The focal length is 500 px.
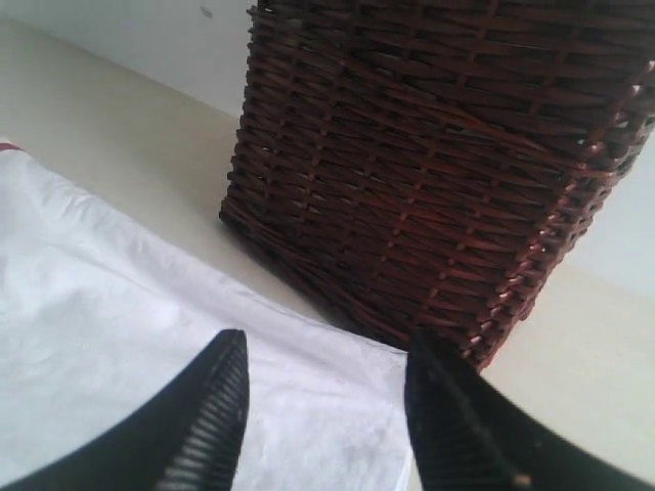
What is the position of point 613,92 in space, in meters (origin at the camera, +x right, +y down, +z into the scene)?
(0.151, -0.070, 0.267)

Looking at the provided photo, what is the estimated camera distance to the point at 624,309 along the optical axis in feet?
1.923

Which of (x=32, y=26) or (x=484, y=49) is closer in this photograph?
(x=484, y=49)

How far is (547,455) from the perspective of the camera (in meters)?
0.070

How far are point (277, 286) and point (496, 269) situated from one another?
19.0 centimetres

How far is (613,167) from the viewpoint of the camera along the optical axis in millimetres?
286

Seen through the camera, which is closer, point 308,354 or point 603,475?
point 603,475

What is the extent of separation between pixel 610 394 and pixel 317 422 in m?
0.285

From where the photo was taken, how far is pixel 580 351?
496 mm

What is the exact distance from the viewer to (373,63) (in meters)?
0.341

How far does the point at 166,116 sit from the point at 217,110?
0.088 m

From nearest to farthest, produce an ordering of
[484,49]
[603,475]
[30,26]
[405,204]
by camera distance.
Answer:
[603,475] → [484,49] → [405,204] → [30,26]

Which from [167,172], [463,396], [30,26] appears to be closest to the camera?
[463,396]

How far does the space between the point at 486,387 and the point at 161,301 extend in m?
0.329

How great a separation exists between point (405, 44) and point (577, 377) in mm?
338

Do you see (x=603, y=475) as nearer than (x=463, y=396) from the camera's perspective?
Yes

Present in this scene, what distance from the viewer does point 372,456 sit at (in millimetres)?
327

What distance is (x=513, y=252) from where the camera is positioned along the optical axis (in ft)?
1.069

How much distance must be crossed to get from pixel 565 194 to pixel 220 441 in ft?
0.874

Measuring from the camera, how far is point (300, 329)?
0.376 metres

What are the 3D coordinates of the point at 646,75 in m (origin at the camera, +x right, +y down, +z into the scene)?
(0.162, -0.076, 0.258)

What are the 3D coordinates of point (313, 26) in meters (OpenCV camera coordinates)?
(-0.009, -0.143, 0.363)

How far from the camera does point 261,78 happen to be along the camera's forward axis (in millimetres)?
412
